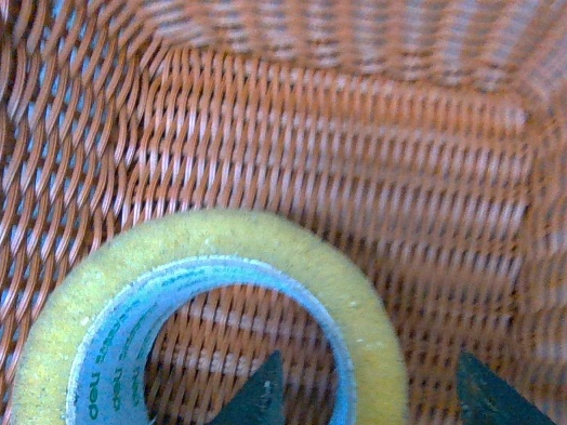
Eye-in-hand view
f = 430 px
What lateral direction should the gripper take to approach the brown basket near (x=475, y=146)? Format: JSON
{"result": "right"}

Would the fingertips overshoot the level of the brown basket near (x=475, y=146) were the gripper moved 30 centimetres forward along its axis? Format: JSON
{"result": true}

